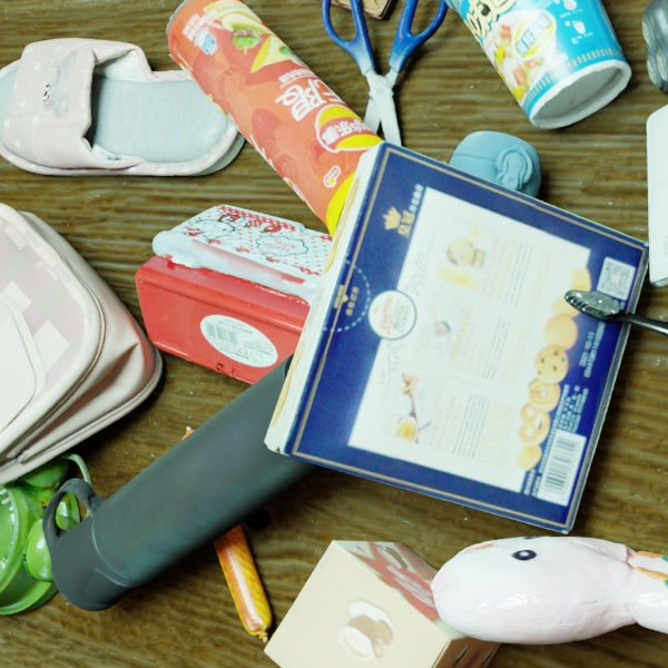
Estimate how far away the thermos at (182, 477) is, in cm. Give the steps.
Edges: (58, 590), (297, 459)
Real size across the line of sight ≈ 17.6 cm
Size in pixels = √((297 - 58)² + (590 - 459)²) = 273 px
Focal length ≈ 1020 px
Distance from the camera = focal length × real size / size in pixels = 1020 × 17.6 / 273 = 65.8 cm
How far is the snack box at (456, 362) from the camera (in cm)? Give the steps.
Edges: (500, 186), (409, 490)
Real size across the line of sight ≈ 18.4 cm
Size in pixels = √((500 - 409)² + (490 - 186)²) = 317 px
Distance from the camera = focal length × real size / size in pixels = 1020 × 18.4 / 317 = 59.2 cm
